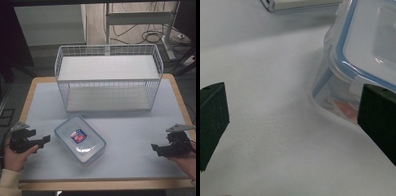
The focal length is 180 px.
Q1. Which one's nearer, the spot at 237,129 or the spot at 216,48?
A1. the spot at 237,129

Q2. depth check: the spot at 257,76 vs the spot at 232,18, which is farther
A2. the spot at 232,18

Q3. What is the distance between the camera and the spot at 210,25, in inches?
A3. 7.4 inches

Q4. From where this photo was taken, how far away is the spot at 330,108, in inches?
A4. 6.8 inches

